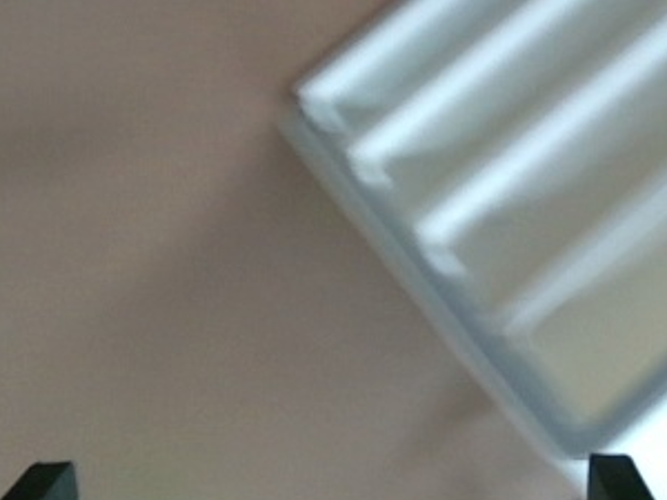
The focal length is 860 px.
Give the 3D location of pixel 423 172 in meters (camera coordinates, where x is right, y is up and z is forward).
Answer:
(0.046, 0.040, 0.433)

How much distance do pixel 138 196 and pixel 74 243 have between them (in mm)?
43

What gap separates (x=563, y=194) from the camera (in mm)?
366

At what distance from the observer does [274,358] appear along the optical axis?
1.937ft

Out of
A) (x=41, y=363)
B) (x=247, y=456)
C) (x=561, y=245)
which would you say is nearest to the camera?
(x=561, y=245)

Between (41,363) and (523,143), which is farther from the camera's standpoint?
(41,363)

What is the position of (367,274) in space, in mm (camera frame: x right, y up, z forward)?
(24, -15, 585)

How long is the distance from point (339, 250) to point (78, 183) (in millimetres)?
173

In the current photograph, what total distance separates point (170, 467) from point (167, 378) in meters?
0.08

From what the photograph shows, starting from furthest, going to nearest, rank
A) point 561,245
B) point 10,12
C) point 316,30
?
point 316,30 > point 10,12 > point 561,245

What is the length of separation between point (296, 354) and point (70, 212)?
19.3 centimetres

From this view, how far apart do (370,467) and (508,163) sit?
38.6 centimetres

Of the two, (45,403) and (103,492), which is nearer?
(45,403)

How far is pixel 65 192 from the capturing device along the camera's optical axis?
1.527 ft

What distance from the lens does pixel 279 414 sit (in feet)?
2.04

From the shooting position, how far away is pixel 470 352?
33.1 centimetres

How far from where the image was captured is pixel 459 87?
0.42 m

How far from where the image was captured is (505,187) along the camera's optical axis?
0.38 m

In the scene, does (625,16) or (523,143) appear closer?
(523,143)

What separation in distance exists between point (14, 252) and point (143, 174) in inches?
3.08

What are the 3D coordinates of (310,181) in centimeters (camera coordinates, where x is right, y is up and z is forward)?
(-1.4, 4.3, 52.5)

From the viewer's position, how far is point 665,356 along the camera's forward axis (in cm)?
27.9

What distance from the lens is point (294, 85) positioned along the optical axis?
0.48 m
